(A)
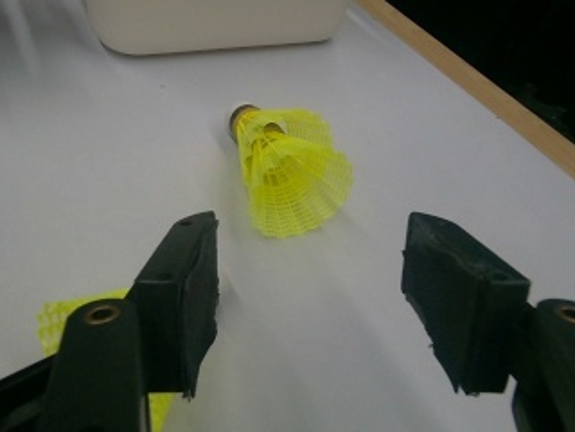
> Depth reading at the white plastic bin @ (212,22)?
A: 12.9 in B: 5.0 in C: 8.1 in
A: 12.9 in
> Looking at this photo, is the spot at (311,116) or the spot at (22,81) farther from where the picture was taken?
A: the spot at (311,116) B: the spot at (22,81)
B: the spot at (22,81)
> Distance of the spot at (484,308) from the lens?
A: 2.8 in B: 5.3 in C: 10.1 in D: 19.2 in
A: 2.8 in
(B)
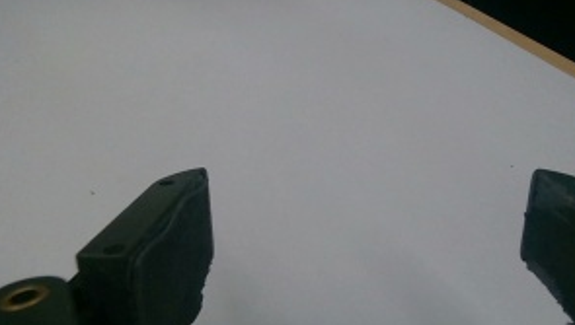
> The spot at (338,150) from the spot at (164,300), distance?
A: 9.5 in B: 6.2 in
B: 6.2 in
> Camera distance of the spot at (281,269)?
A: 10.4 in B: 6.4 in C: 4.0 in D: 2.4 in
B: 6.4 in
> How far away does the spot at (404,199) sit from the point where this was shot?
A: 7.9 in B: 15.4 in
A: 7.9 in
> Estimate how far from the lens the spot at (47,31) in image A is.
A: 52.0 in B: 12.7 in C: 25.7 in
B: 12.7 in
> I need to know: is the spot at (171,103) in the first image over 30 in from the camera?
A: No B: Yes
A: No
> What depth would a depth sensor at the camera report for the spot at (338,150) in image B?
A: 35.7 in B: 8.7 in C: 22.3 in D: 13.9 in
B: 8.7 in
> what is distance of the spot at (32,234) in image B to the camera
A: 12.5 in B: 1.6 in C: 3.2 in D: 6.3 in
D: 6.3 in
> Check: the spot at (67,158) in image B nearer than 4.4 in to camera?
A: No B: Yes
A: No
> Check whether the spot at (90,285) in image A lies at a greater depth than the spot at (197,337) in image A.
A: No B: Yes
B: Yes
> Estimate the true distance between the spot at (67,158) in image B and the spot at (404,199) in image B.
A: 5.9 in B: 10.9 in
A: 5.9 in
